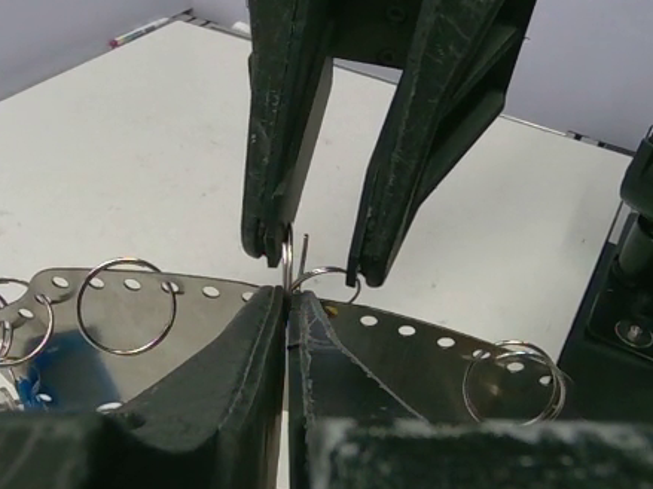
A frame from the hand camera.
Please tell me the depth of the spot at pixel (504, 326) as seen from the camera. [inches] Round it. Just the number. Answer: 21
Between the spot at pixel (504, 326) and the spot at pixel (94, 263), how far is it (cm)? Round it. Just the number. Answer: 36
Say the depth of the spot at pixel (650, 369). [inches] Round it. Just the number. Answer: 20
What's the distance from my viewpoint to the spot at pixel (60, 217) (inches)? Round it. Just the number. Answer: 24
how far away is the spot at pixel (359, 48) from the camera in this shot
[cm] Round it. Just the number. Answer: 18
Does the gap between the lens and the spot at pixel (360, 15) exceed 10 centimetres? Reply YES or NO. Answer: YES
